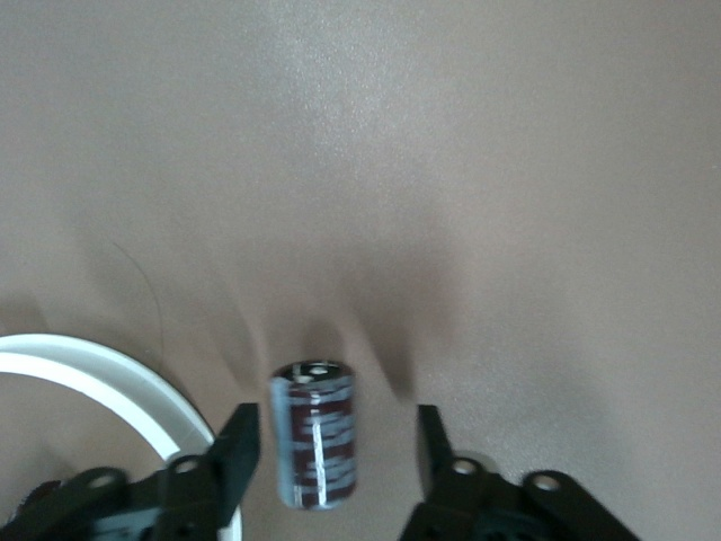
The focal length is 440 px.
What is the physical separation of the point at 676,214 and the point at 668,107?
0.038m

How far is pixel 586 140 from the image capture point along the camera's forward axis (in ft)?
0.516

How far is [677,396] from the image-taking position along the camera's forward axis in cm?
16.7

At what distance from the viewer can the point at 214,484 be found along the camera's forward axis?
0.108 meters

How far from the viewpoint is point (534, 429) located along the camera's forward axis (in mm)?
173

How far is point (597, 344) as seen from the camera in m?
0.167

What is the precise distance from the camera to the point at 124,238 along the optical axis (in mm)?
173

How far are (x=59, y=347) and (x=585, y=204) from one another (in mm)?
211

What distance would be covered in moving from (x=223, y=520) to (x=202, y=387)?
68mm

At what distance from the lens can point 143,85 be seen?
0.540 feet

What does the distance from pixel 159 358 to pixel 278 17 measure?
0.141 meters

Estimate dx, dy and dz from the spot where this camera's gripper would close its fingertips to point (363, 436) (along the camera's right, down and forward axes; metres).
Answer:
(0.010, 0.003, 0.013)

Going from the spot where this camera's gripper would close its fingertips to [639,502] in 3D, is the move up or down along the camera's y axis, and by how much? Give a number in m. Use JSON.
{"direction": "down", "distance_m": 0.029}

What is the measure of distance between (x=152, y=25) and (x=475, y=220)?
0.141 metres

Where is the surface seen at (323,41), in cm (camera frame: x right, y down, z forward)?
(-1.5, -8.5, 15.8)

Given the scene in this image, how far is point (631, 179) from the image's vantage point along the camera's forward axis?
15.8 centimetres

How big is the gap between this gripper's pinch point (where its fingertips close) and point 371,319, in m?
0.047

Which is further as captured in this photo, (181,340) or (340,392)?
(181,340)

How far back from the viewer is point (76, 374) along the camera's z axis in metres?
0.156

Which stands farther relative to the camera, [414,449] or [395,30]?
[414,449]

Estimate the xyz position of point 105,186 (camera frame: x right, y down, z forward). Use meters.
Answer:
(-0.102, -0.035, 0.171)

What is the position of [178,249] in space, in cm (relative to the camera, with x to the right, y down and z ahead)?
(-7.3, -1.0, 17.2)

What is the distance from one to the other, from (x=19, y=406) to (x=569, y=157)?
0.805 feet

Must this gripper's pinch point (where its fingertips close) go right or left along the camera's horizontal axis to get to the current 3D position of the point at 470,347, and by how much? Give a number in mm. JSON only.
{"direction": "right", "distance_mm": 52}
